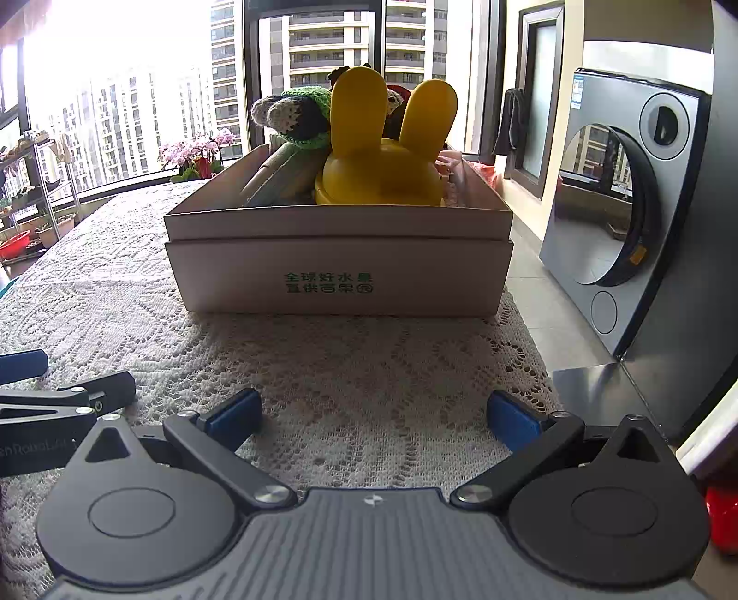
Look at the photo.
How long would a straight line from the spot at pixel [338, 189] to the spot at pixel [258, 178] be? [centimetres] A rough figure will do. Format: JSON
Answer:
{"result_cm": 6}
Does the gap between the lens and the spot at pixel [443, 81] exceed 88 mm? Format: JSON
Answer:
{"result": true}
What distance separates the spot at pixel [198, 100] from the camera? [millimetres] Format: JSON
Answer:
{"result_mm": 1566}
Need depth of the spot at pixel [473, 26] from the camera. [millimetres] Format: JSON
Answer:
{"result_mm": 1381}
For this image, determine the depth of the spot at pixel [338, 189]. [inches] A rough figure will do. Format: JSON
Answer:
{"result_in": 7}
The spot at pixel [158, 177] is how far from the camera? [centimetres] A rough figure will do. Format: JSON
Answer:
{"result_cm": 177}
